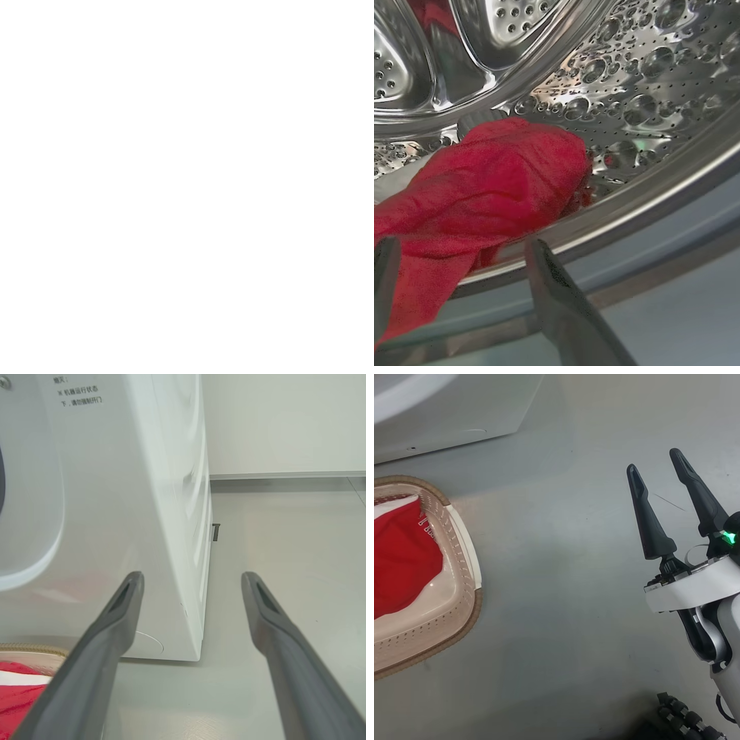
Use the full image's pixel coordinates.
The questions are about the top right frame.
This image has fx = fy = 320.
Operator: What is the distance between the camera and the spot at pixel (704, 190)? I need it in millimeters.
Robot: Approximately 131mm
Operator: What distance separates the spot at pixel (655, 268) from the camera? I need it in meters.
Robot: Approximately 0.129m
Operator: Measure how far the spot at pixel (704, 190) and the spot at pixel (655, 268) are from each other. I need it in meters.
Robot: Approximately 0.033m
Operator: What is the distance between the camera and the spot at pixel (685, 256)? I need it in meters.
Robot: Approximately 0.128m
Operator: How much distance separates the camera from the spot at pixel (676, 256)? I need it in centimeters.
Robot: Approximately 12.9cm
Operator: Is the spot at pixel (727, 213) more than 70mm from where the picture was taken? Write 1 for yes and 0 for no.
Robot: 1
